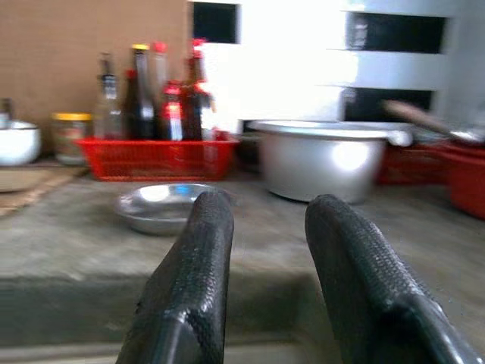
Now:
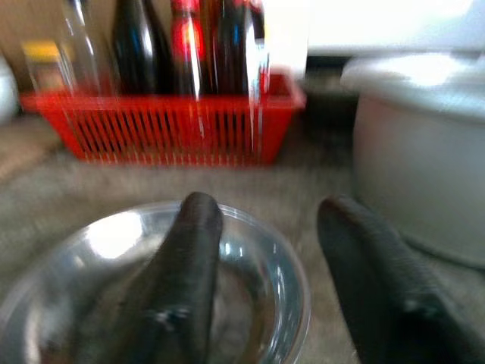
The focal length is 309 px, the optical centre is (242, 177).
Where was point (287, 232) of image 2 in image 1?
[230, 199]
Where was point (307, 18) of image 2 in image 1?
[238, 102]
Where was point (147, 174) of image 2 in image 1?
[146, 185]
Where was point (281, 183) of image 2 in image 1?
[226, 186]
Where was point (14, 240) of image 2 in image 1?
[83, 206]
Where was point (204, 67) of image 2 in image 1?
[180, 124]
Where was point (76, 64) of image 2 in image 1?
[104, 122]
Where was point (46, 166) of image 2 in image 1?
[77, 183]
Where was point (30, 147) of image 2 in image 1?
[62, 174]
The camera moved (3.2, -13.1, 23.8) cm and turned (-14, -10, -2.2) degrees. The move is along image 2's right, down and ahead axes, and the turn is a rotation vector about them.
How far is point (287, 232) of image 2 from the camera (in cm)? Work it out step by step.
Match in image 1: (230, 199)
Lens distortion: small
Without the rotation = (230, 199) rotated by (14, 10, 2.2) degrees = (285, 123)
Disparity in y = 123 - 232 = -109 px
Pixels from centre = 123 - 177 = -54 px
Depth = (focal length * move down - pixels from centre * move ahead) / disparity = (309 * (-13.1) - (-54) * 23.8) / (-109) = (-4047.9 - (-1285.2)) / (-109) = -2762.7 / (-109) = 25.3 cm
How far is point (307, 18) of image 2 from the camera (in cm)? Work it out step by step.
Match in image 1: (238, 102)
Lens distortion: small
Without the rotation = (238, 102) rotated by (14, 10, 2.2) degrees = (300, 14)
Disparity in x = 300 - 307 = -7 px, too small to triangulate
Depth by eye ~ 49.2 cm
